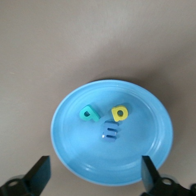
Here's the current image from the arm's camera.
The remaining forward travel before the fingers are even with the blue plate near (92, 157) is 121 mm.
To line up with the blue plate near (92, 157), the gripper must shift left.
